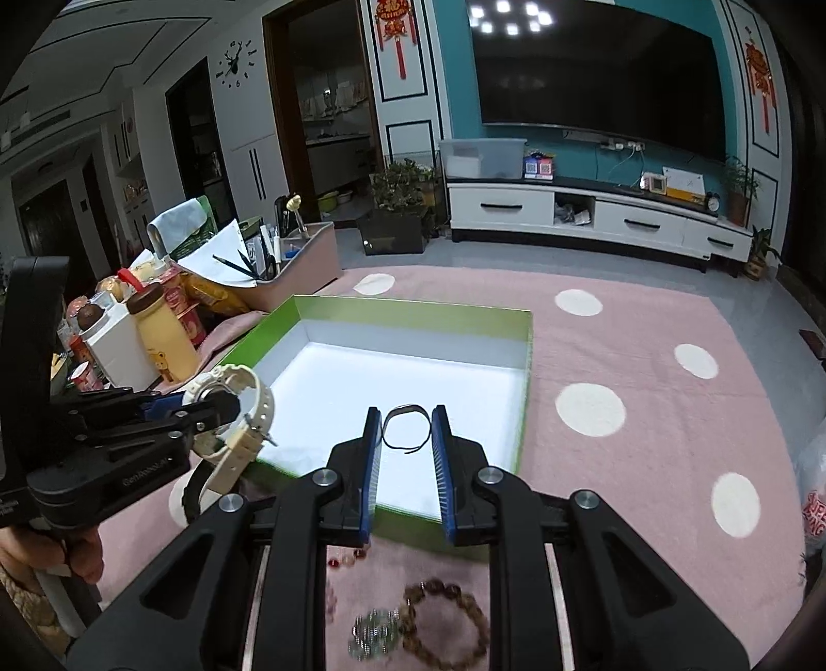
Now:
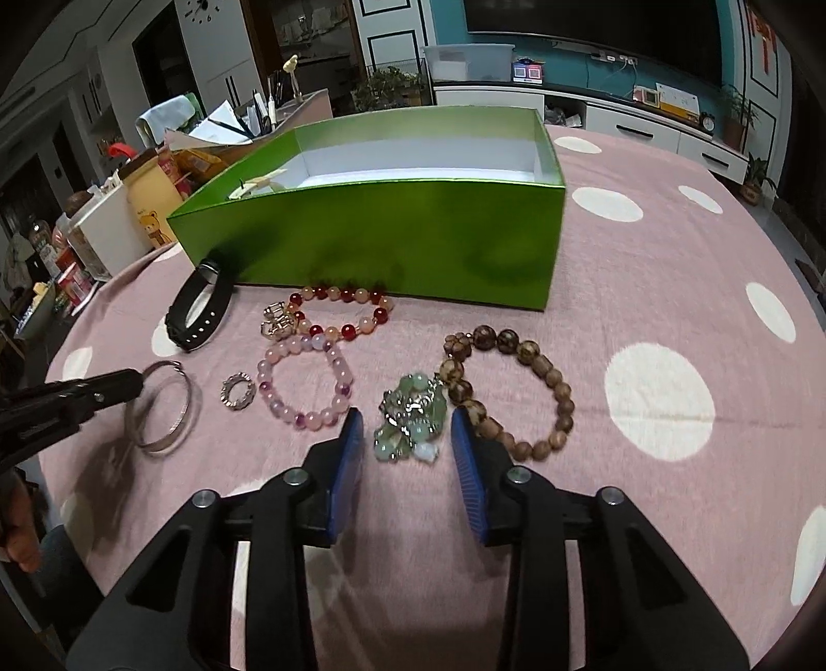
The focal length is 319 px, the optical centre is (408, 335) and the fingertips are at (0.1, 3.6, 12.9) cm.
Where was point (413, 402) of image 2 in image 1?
[375, 631]
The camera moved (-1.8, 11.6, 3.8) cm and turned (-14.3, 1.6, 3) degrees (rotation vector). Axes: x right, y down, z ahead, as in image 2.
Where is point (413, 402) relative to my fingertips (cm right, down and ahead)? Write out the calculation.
Match in image 1: (375, 631)
Lens distortion: too large to triangulate
Estimated depth ≈ 13.3 cm
Right of the camera = (x − centre x) × depth / focal length = (413 − 408) × 13.3 / 319 = 0.2 cm
Down from the camera = (y − centre y) × depth / focal length = (402 − 335) × 13.3 / 319 = 2.8 cm
From the fingertips = (right, down, depth) − fingertips = (0.2, 2.8, 13.3) − (0.1, 3.6, 12.9) = (0.1, -0.8, 0.4) cm
Would closing now pinch that exact spot? maybe
